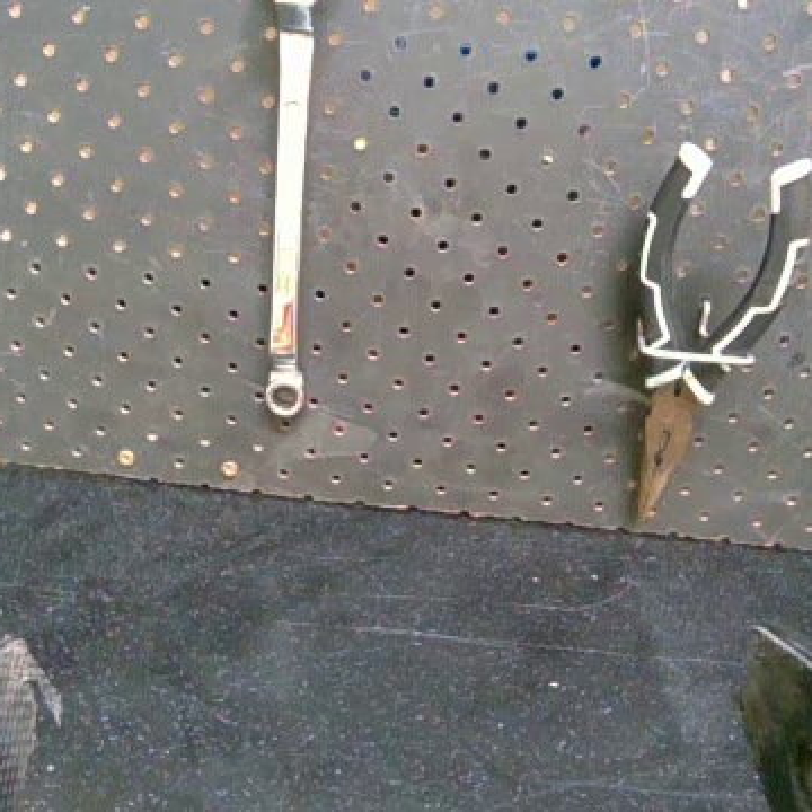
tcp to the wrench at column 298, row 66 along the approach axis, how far Approximately 0.246 metres.
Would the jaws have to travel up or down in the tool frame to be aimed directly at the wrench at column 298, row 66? Up.
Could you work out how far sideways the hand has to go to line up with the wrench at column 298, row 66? 0.044 metres left.
